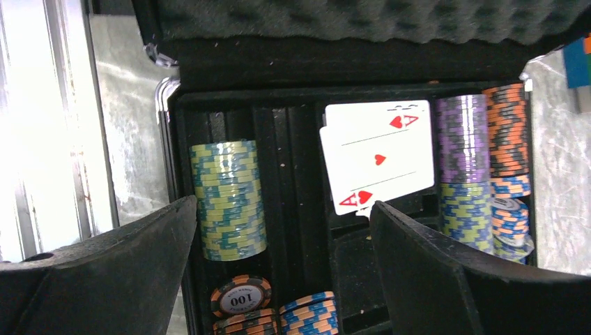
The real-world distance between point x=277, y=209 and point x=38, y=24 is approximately 18.0 centimeters.
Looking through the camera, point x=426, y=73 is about 21.9 centimeters away.
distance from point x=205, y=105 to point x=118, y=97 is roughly 5.9 centimeters
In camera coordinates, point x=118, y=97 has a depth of 18.9 centimeters.
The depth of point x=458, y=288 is 6.9 centimeters.
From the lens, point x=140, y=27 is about 13.8 centimeters away.
